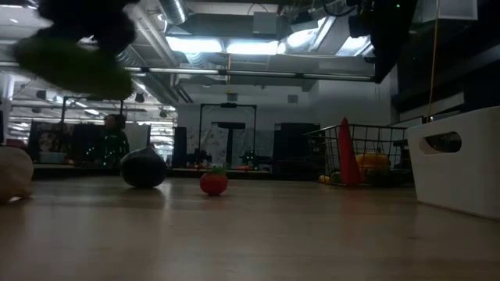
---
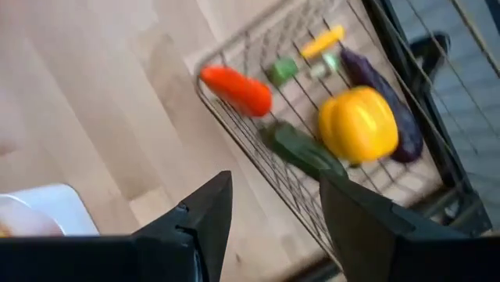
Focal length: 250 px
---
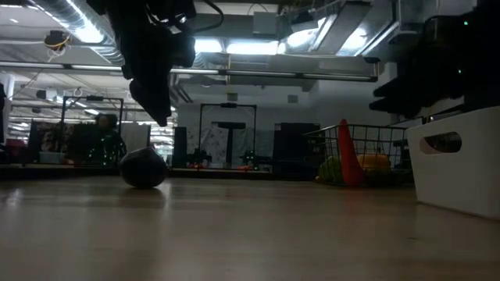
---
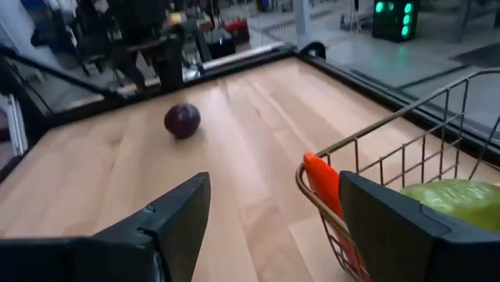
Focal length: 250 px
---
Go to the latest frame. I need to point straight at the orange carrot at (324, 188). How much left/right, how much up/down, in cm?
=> That's 4 cm right and 3 cm down.
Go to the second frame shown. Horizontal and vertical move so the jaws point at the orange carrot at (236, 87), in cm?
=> 2 cm left and 2 cm up should do it.
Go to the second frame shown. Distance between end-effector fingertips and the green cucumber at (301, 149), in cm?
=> About 20 cm.
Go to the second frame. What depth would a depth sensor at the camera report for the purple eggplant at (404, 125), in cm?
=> 30 cm, roughly.
